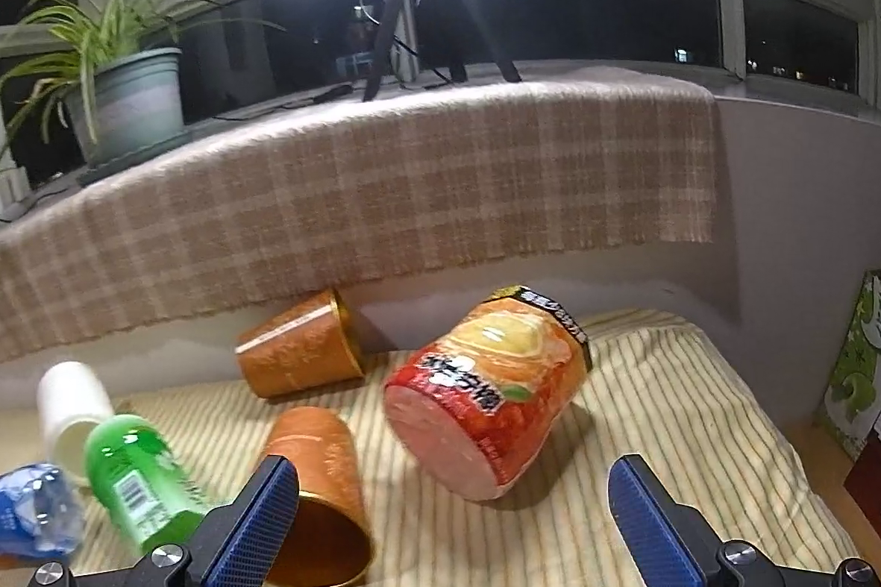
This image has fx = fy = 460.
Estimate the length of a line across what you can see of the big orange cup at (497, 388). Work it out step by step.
Actual size ≈ 11.3 cm
Edges: (418, 462), (572, 319)
Size in pixels = sqrt((572 - 418)^2 + (462 - 319)^2) = 210 px
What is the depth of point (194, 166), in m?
0.281
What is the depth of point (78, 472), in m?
0.242
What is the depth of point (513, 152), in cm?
30.3
